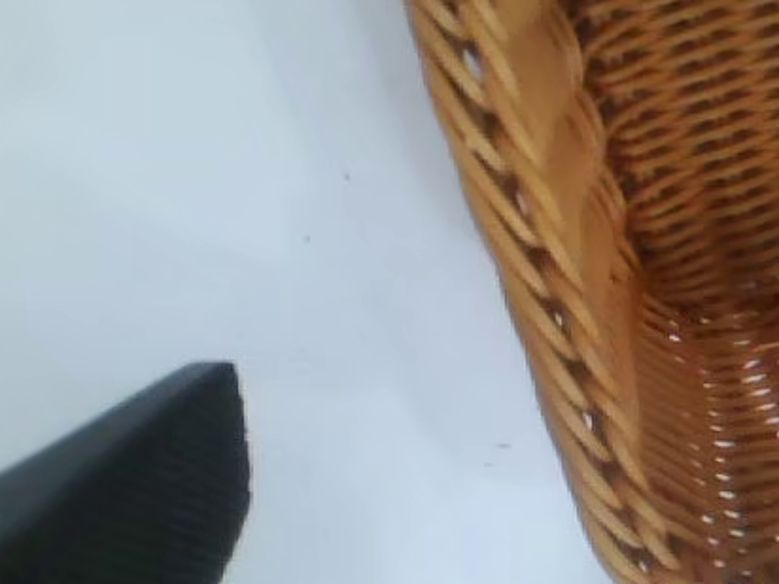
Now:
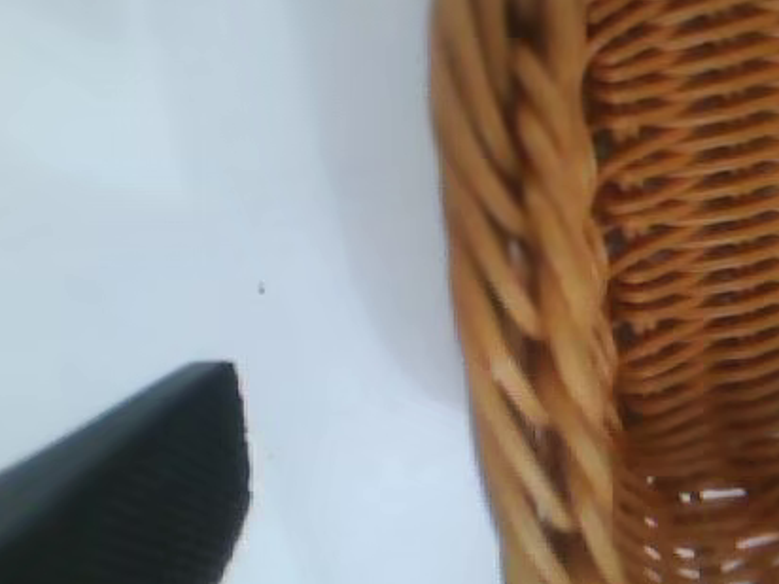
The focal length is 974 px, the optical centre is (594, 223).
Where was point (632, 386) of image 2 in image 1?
[642, 225]
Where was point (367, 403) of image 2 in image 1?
[441, 259]
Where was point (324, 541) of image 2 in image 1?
[424, 372]
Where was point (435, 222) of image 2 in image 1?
hidden
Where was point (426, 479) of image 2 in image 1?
[496, 319]
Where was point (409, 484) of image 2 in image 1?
[483, 324]
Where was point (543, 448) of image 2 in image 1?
[493, 183]
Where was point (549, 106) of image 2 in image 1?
out of view
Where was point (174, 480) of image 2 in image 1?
on the gripper
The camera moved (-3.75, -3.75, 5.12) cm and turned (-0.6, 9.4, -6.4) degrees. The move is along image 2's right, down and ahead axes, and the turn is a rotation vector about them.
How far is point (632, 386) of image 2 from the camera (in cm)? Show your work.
Same point in image 1: (642, 225)
Lens distortion: small
Without the rotation = (642, 225) rotated by (0.6, -9.4, 6.4) degrees = (482, 211)
Parallax in y = 211 - 386 = -175 px
Pixels from centre = 211 - 223 = -12 px
Depth = (focal length · move down - pixels from centre · move ahead) / parallax = (974 · (-3.75) - (-12) · 5.12) / (-175) = (-3652.5 - (-61.44)) / (-175) = -3591.06 / (-175) = 20.5 cm
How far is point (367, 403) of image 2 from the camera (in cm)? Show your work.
Same point in image 1: (441, 259)
Lens distortion: small
Without the rotation = (441, 259) rotated by (0.6, -9.4, 6.4) degrees = (269, 223)
Parallax in y = 223 - 403 = -180 px
Pixels from centre = 223 - 223 = 0 px
Depth = (focal length · move down - pixels from centre · move ahead) / parallax = (974 · (-3.75) - 0 · 5.12) / (-180) = (-3652.5 - 0) / (-180) = -3652.5 / (-180) = 20.3 cm
